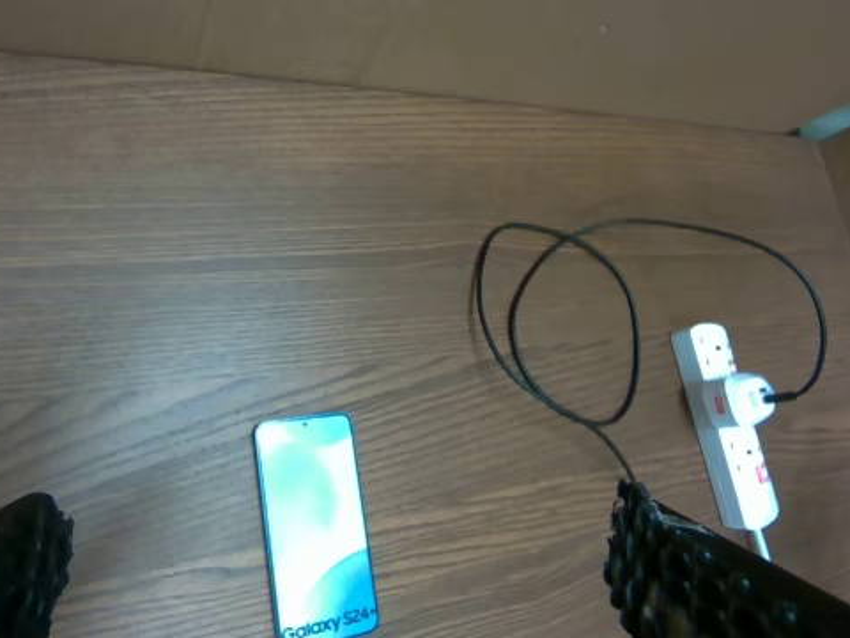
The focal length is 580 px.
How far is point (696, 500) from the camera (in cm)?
57.5
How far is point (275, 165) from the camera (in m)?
0.482
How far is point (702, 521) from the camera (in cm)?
57.1
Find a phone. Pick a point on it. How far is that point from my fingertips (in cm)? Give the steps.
Where the fingertips would meet: at (339, 523), depth ≈ 9.5 cm
Phone: at (321, 573), depth ≈ 41.0 cm
Ahead = object depth − fingertip depth = 41.0 − 9.5 = 31.5 cm
Right of the fingertips ≈ -1.6 cm
Down from the fingertips ≈ 14.7 cm
Total distance = √(ahead² + right² + down²) = √(31.5² + (-1.6)² + 14.7²) = 34.8 cm
